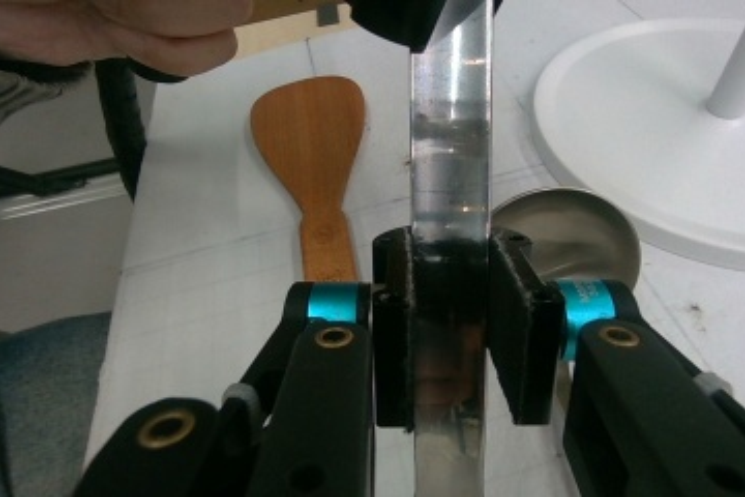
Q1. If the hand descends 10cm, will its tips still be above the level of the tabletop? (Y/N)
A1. N.

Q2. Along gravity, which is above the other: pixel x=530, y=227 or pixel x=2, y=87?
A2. pixel x=2, y=87

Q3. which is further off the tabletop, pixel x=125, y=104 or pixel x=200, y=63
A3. pixel x=200, y=63

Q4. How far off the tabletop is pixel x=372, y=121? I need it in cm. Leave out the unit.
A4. 0.0

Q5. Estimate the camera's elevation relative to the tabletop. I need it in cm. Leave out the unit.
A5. 17.9

